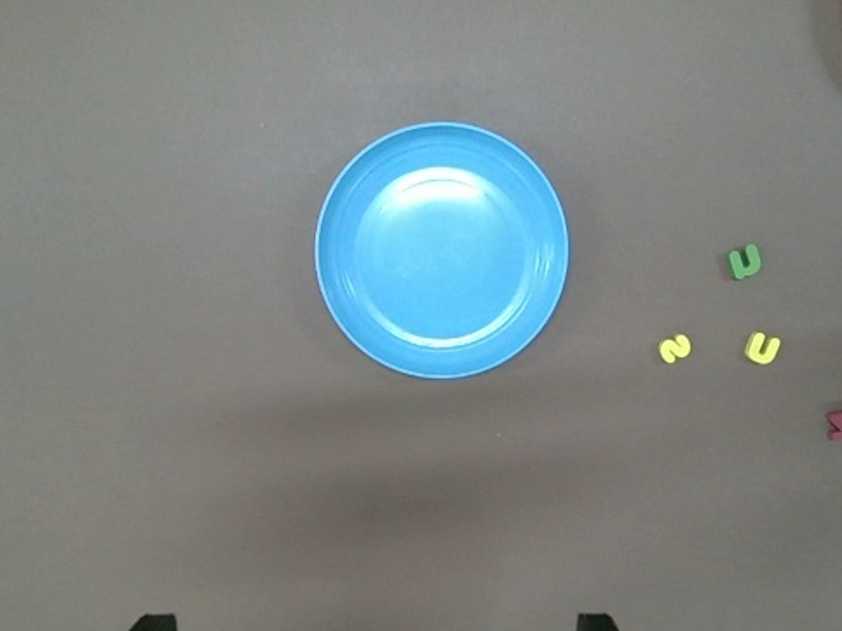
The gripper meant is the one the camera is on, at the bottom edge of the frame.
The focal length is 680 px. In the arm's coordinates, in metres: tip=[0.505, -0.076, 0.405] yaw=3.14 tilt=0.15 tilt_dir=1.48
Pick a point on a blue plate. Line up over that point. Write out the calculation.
Blue plate: pixel (441, 234)
Going straight down, the gripper lands at: (415, 334)
Offset right in the image ≈ 0.024 m
Offset up in the image ≈ 0.081 m
Image right, in the arm's axes = (cos(yaw), sin(yaw)) = (cos(3.14), sin(3.14)) = (-1.000, 0.002)
Image up, in the arm's axes = (-sin(yaw), cos(yaw)) = (-0.002, -1.000)
Move = offset right × image right + offset up × image up = 0.024 × (-1.000, 0.002) + 0.081 × (-0.002, -1.000) = (-0.024, -0.081) m
Target = tip + move = (0.505, -0.076) + (-0.024, -0.081) = (0.481, -0.157) m
Length of the move = √((-0.024)² + (-0.081)²) = 0.084 m
Lined up to begin with (within 0.02 m)? 0.084 ≥ 0.02, so no
